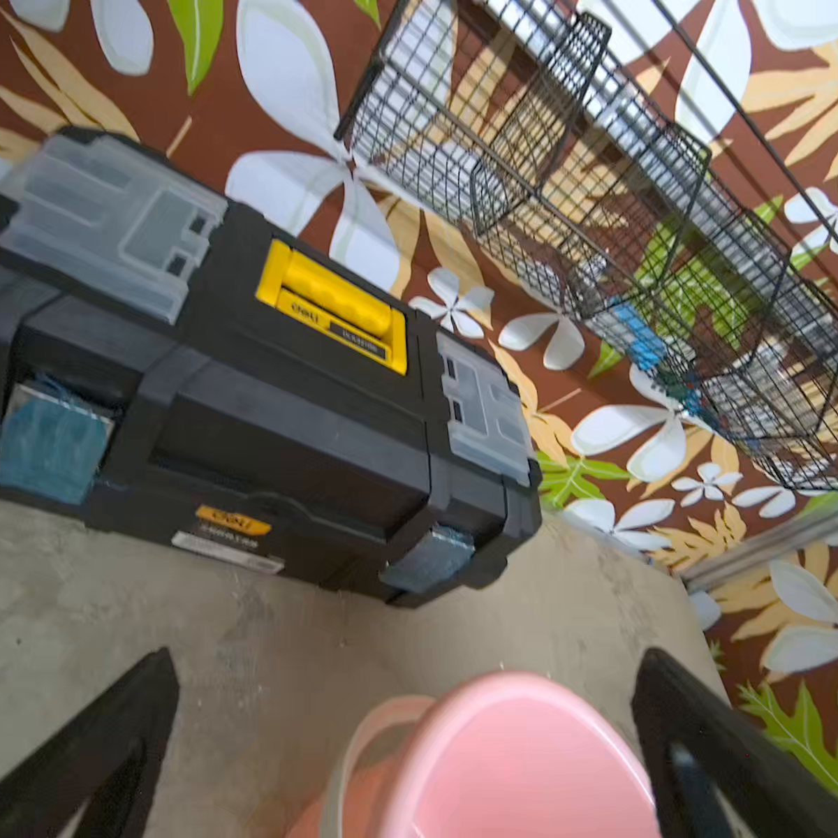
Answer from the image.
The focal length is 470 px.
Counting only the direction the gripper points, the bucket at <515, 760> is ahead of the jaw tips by 0.093 m.
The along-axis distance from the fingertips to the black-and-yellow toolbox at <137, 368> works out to 0.159 m.
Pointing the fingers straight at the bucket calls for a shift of 0.060 m right and 0.201 m down.
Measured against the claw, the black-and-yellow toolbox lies left.
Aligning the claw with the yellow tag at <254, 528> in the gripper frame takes 0.112 m left and 0.133 m down.
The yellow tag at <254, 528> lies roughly 0.267 m from the fingertips.
